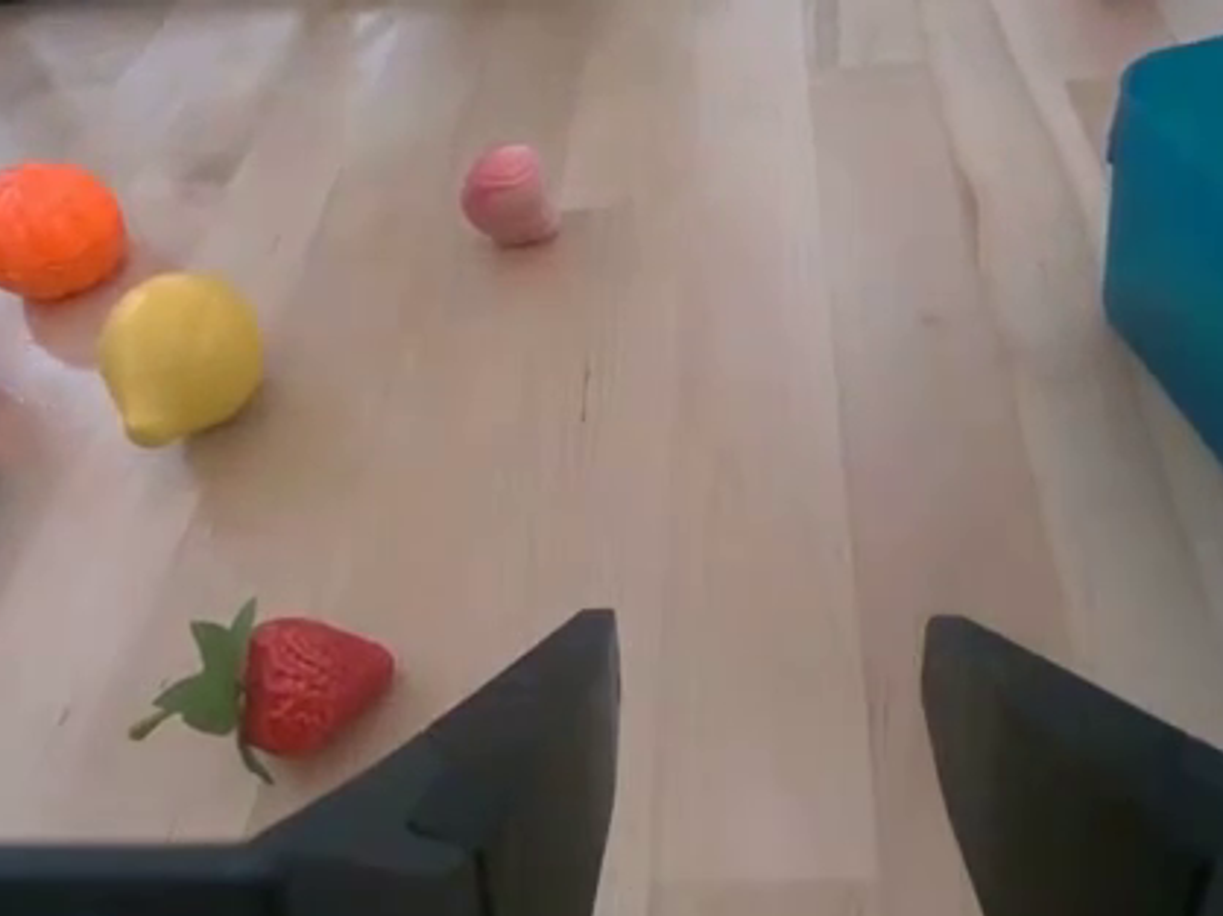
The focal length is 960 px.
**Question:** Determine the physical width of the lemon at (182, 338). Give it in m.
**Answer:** approximately 0.045 metres

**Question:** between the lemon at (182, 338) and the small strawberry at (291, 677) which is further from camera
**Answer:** the lemon

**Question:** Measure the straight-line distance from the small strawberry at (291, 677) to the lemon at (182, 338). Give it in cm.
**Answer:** approximately 12.2 centimetres

